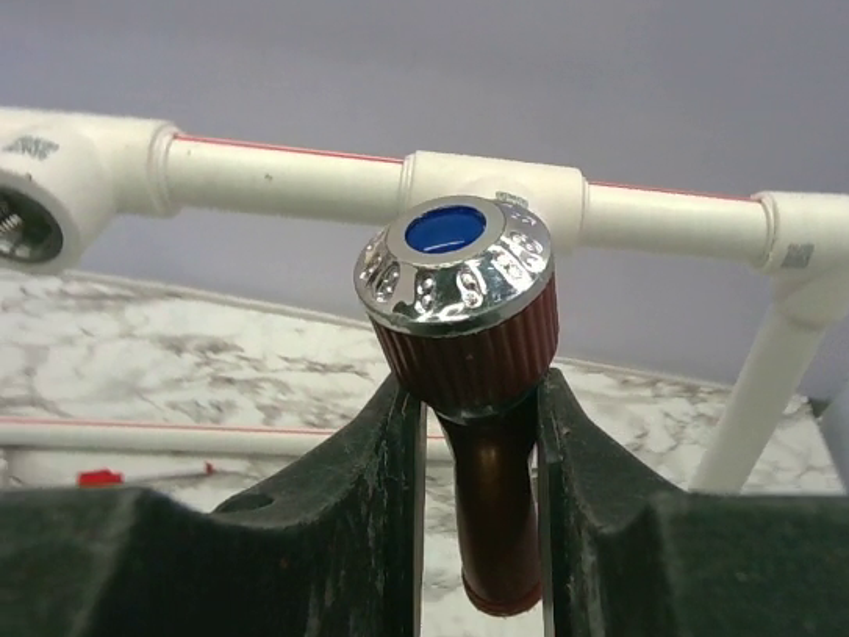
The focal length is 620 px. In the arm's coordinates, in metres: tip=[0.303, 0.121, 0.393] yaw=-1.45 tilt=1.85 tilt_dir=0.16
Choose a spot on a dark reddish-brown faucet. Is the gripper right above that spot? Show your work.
Dark reddish-brown faucet: pixel (469, 340)
Where the gripper would land: (481, 385)
Error right in the image: about -0.004 m
Error up in the image: about -0.027 m, ignoring height (the point only appears above the landing spot because of the viewpoint)
Image right, in the arm's axes = (cos(yaw), sin(yaw)) = (cos(-1.45), sin(-1.45)) = (0.121, -0.993)
Image up, in the arm's axes = (-sin(yaw), cos(yaw)) = (0.993, 0.121)
Move = error right * image right + error up * image up = -0.004 * (0.121, -0.993) + (-0.027) * (0.993, 0.121) = (-0.027, 0.001) m
New position = tip + move = (0.303, 0.121) + (-0.027, 0.001) = (0.276, 0.122) m
Length of the move = sqrt((-0.027)^2 + 0.001^2) = 0.027 m
Lined up (within 0.02 m)? 0.027 >= 0.02, so no
